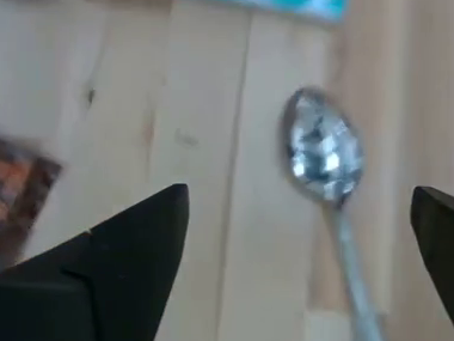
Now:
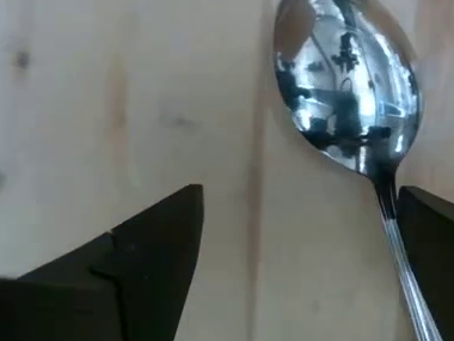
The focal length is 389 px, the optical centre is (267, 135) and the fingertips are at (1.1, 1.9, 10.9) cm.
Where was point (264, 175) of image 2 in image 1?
[235, 183]
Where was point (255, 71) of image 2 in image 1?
[233, 114]
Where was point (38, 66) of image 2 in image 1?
[99, 100]
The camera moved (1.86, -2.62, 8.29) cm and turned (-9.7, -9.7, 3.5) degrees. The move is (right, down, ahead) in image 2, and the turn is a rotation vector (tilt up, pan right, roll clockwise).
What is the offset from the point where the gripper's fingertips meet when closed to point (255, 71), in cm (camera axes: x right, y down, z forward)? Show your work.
Match in image 1: (233, 114)
Lens distortion: small
With the camera's turn undone = (233, 114) rotated by (9.7, 9.7, -3.5) degrees = (296, 47)
Disparity in x = 296 - 255 = 41 px
Pixels from centre = 296 - 267 = 29 px
Depth = (focal length * move right - pixels from centre * move ahead) / disparity = (389 * 1.86 - 29 * 8.29) / 41 = (723.54 - 240.41) / 41 = 483.13 / 41 = 11.8 cm
Right of the camera = (x - centre x) * depth / focal length = (255 - 267) * 11.8 / 389 = -0.4 cm
Down from the camera = (y - centre y) * depth / focal length = (71 - 135) * 11.8 / 389 = -1.9 cm
Offset = (right, down, depth) - fingertips = (-0.4, -1.9, 11.8) - (1.1, 1.9, 10.9) = (-1.5, -3.8, 0.9) cm
Between the fingers? no
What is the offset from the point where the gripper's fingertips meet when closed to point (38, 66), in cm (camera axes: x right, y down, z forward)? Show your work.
Match in image 1: (99, 100)
Lens distortion: small
With the camera's turn undone = (99, 100) rotated by (9.7, 9.7, -3.5) degrees = (165, 44)
Disparity in x = 165 - 38 = 127 px
Pixels from centre = 165 - 267 = -102 px
Depth = (focal length * move right - pixels from centre * move ahead) / disparity = (389 * 1.86 - (-102) * 8.29) / 127 = (723.54 - (-845.58)) / 127 = 1569.12 / 127 = 12.4 cm
Right of the camera = (x - centre x) * depth / focal length = (38 - 267) * 12.4 / 389 = -7.3 cm
Down from the camera = (y - centre y) * depth / focal length = (66 - 135) * 12.4 / 389 = -2.2 cm
Offset = (right, down, depth) - fingertips = (-7.3, -2.2, 12.4) - (1.1, 1.9, 10.9) = (-8.4, -4.1, 1.5) cm
Between the fingers? no
